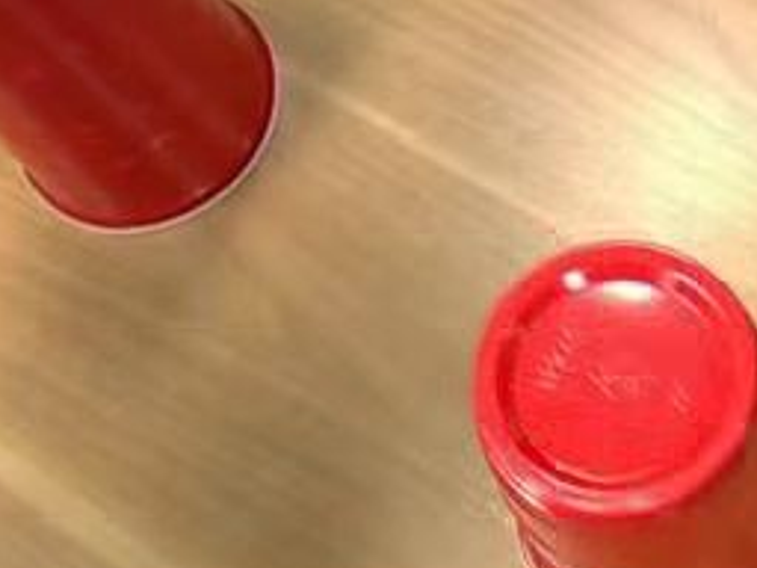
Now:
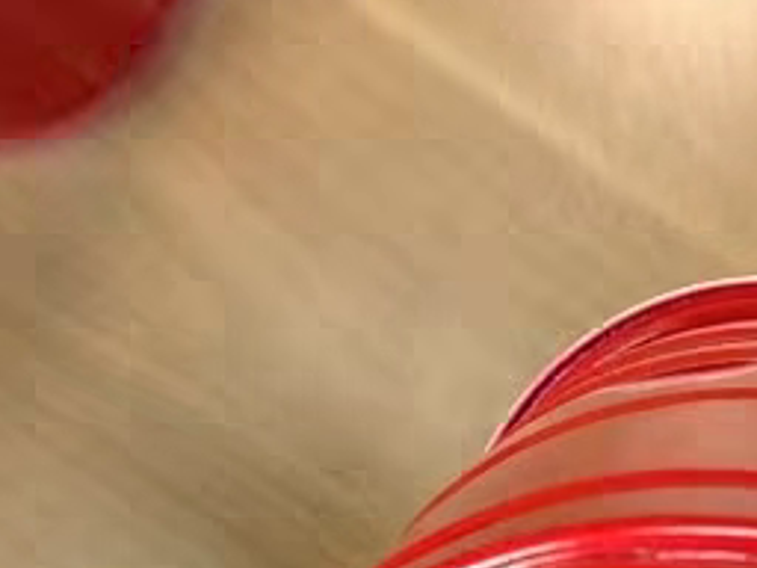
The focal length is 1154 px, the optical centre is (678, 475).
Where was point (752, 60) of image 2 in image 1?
[619, 142]
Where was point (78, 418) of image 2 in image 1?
[184, 389]
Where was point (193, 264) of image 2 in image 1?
[265, 287]
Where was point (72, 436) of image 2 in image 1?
[180, 400]
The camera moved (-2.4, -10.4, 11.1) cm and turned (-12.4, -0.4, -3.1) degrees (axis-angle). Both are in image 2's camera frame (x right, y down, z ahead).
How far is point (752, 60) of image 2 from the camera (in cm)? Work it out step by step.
In image 1: (619, 142)
Lens distortion: small
Without the rotation = (619, 142) rotated by (12.4, 0.4, 3.1) degrees = (649, -154)
Disparity in y = -154 - 60 = -214 px
Pixels from centre = -154 - 475 = -629 px
Depth = (focal length · move down - pixels from centre · move ahead) / disparity = (1154 · (-10.4) - (-629) · 11.1) / (-214) = (-12001.6 - (-6981.9)) / (-214) = -5019.7 / (-214) = 23.5 cm
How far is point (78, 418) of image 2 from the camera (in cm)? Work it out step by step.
In image 1: (184, 389)
Lens distortion: small
Without the rotation = (184, 389) rotated by (12.4, 0.4, 3.1) degrees = (185, 102)
Disparity in y = 102 - 418 = -316 px
Pixels from centre = 102 - 475 = -373 px
Depth = (focal length · move down - pixels from centre · move ahead) / disparity = (1154 · (-10.4) - (-373) · 11.1) / (-316) = (-12001.6 - (-4140.3)) / (-316) = -7861.3 / (-316) = 24.9 cm
